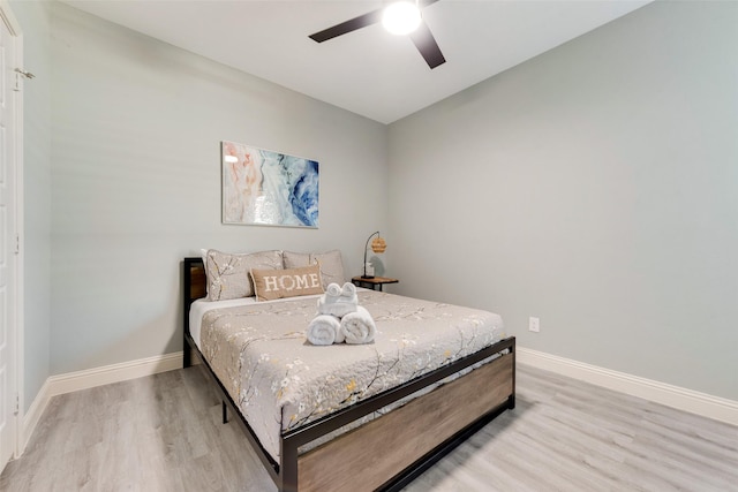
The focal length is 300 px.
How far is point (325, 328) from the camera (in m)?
1.384
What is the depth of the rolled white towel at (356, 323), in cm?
138.8
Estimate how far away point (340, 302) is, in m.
1.496
